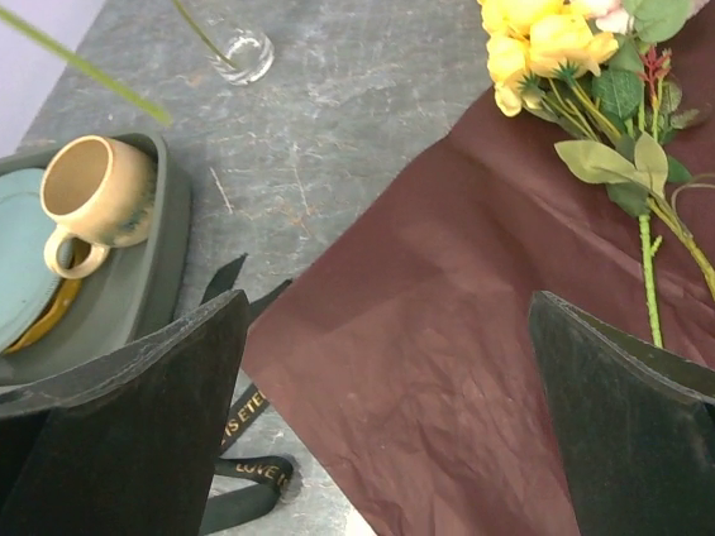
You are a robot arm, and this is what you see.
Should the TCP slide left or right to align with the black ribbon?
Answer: left
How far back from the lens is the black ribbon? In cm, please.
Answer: 37.6
